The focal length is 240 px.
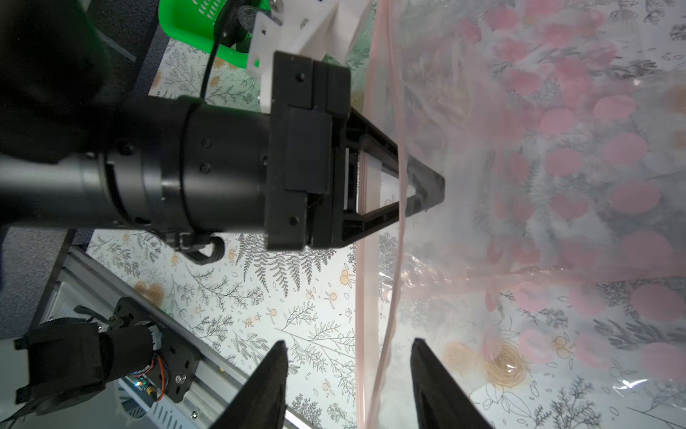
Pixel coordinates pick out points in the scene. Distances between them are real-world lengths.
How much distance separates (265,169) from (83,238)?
63.1 centimetres

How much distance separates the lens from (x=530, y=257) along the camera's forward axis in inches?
9.52

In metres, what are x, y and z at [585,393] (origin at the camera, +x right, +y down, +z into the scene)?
(0.211, 0.146, 0.212)

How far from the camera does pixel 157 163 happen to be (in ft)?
0.31

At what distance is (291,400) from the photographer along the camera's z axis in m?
0.29

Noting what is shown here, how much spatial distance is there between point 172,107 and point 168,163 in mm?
23

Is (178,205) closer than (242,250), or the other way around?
(178,205)

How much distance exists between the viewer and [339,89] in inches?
3.71

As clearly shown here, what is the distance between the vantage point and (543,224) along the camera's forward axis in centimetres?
24.3

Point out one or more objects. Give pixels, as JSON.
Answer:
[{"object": "crinkly clear bag", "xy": [556, 222]}]

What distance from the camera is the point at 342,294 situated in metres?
0.30

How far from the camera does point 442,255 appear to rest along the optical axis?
26.8 centimetres

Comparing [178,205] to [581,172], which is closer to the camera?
[178,205]

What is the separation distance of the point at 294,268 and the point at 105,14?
0.59 metres

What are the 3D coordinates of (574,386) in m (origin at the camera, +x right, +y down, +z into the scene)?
(0.205, 0.142, 0.215)

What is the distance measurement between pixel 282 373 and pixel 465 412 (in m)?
0.06

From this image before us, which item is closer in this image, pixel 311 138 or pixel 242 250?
pixel 311 138

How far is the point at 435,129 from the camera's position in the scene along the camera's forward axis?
29.5 centimetres
